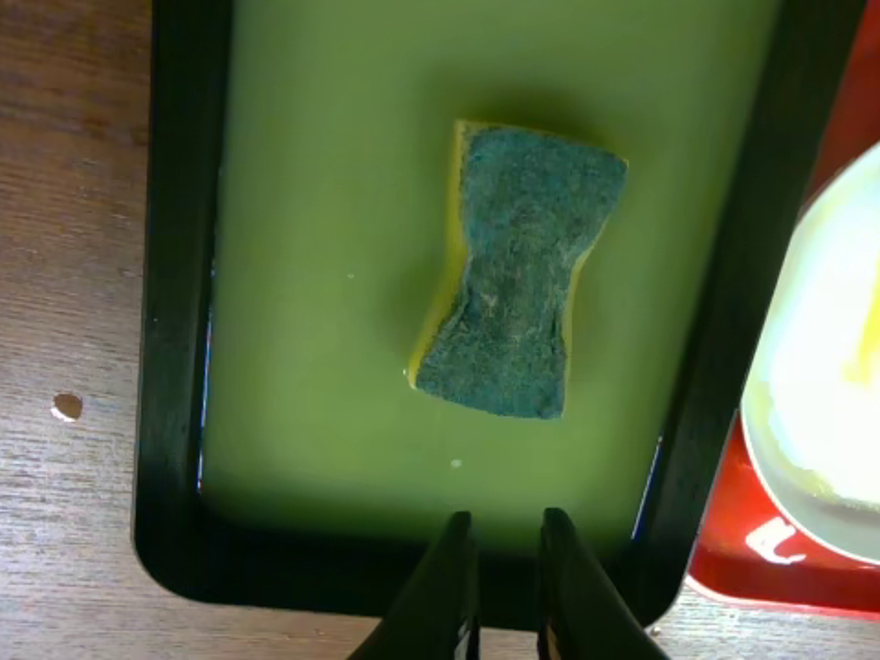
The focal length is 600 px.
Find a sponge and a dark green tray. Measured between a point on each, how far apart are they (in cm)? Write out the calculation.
Sponge: at (538, 184), depth: about 18.2 cm
Dark green tray: at (220, 561), depth: about 21.3 cm
Offset in the image plane: about 17.1 cm
Depth offset = 21.3 - 18.2 = 3.1 cm
Distance = sqrt(offset in the image plane^2 + depth offset^2) = sqrt(17.1^2 + 3.1^2) = 17.4 cm
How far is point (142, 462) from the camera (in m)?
0.180
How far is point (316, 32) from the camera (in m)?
0.187
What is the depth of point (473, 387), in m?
0.198
